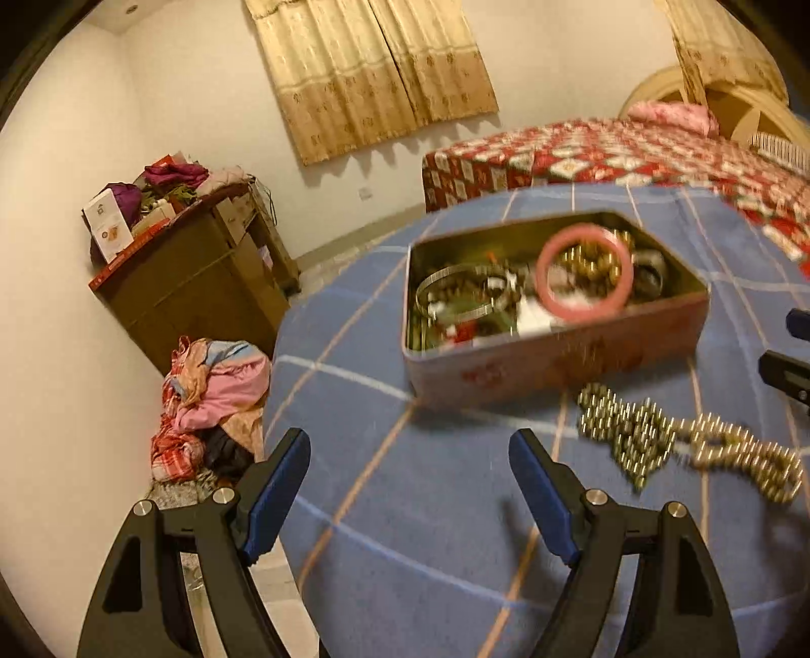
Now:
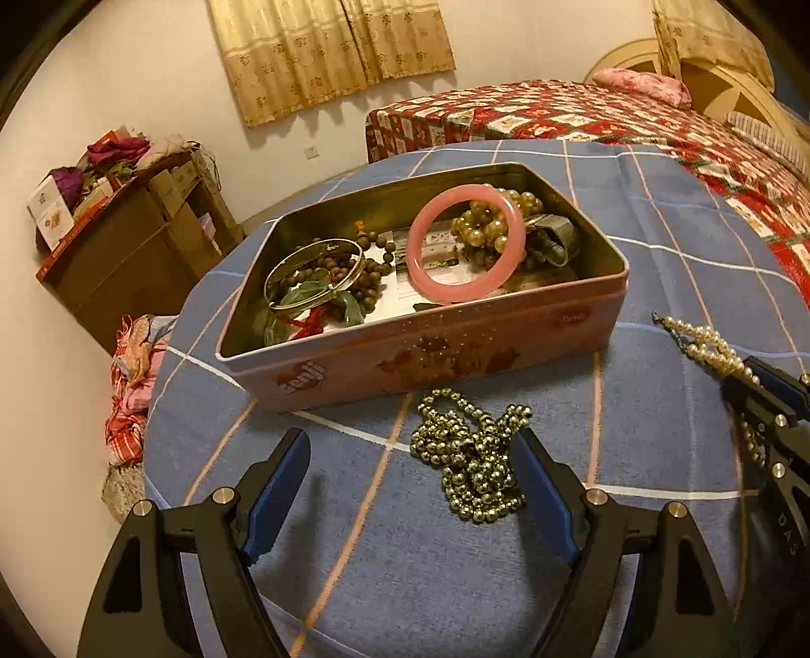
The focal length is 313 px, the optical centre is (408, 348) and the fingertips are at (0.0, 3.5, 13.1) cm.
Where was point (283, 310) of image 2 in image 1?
[443, 321]
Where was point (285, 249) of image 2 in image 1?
[418, 274]
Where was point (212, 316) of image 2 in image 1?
[340, 329]
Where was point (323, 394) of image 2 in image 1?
[498, 390]
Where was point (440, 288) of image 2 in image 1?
[571, 309]
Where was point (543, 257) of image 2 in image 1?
[639, 285]
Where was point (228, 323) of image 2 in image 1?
[405, 326]
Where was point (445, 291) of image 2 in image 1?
[576, 311]
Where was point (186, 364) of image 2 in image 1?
[316, 372]
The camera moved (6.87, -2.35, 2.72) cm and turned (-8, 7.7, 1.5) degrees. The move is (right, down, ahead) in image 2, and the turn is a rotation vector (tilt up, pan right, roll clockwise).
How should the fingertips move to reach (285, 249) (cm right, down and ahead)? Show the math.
Same point in image 1: (418, 274)
Lens distortion: too large to triangulate
Depth ≈ 22.4 cm
Right of the camera ≈ -9.7 cm
Down from the camera ≈ -7.8 cm
Offset = (right, down, depth) - fingertips = (-9.7, -7.8, 22.4) - (0.0, 3.5, 13.1) = (-9.7, -11.3, 9.3) cm
Between the fingers? no
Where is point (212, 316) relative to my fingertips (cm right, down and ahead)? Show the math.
Same point in image 1: (340, 329)
Lens distortion: too large to triangulate
Depth ≈ 22.4 cm
Right of the camera ≈ -16.5 cm
Down from the camera ≈ -2.7 cm
Offset = (right, down, depth) - fingertips = (-16.5, -2.7, 22.4) - (0.0, 3.5, 13.1) = (-16.5, -6.2, 9.3) cm
Between the fingers? no
